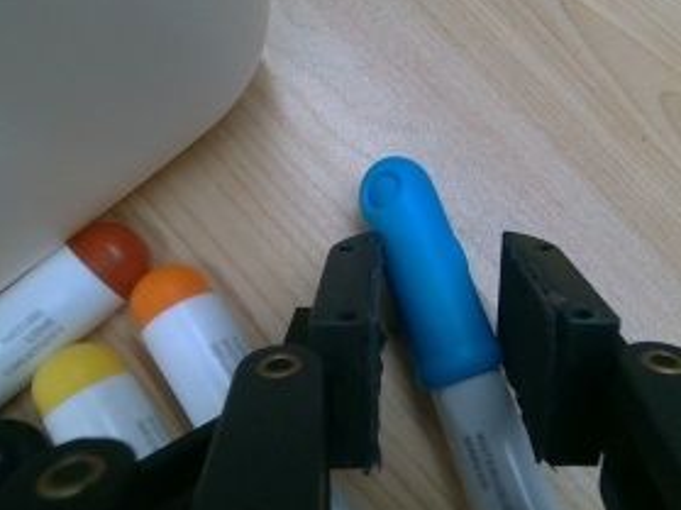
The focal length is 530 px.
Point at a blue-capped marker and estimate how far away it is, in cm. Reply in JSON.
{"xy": [457, 352], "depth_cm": 8.3}
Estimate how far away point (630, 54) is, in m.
0.141
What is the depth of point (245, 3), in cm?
9.2
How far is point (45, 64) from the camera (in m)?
0.068
